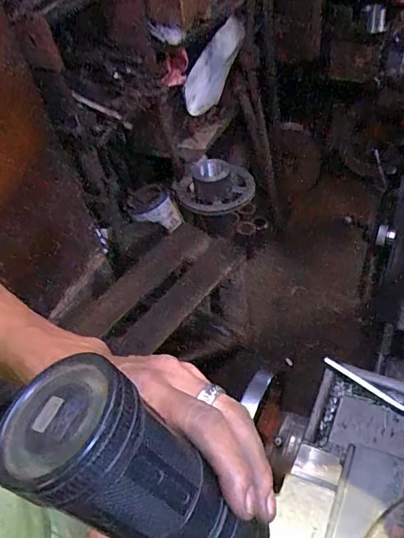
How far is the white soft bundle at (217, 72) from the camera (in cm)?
157.0
